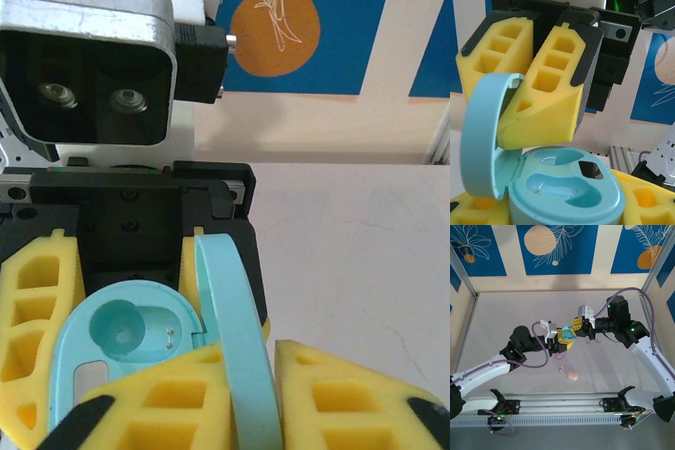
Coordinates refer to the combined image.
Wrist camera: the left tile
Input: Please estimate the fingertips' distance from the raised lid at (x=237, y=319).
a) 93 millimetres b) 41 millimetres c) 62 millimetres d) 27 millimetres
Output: d
